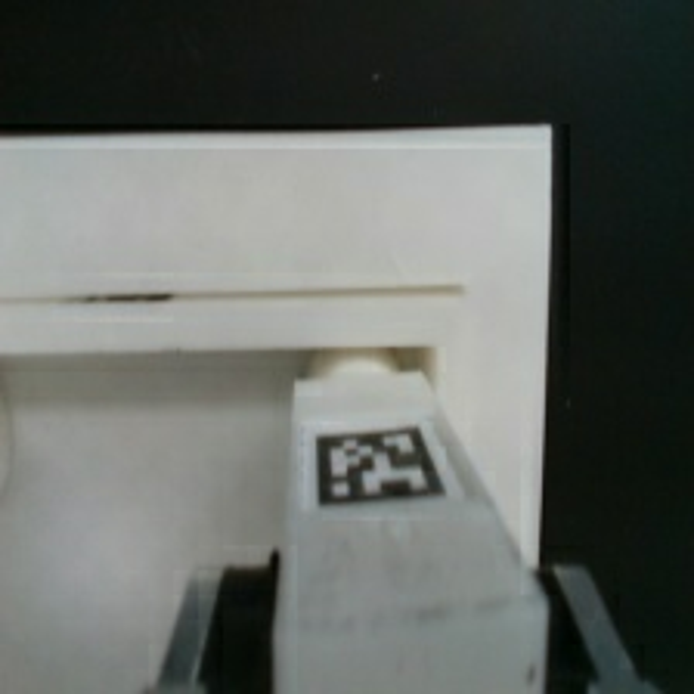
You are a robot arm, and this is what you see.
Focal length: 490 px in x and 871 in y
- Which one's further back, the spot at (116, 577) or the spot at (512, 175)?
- The spot at (116, 577).
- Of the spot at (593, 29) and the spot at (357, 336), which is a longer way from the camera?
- The spot at (593, 29).
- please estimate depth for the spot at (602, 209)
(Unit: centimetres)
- 14.5 centimeters.
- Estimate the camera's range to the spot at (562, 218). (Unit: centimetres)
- 14.5 centimeters.
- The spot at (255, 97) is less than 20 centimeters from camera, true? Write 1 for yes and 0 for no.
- 1
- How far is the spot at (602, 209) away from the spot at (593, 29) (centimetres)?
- 2.9 centimeters.
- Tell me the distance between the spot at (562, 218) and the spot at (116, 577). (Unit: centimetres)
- 14.6 centimeters.
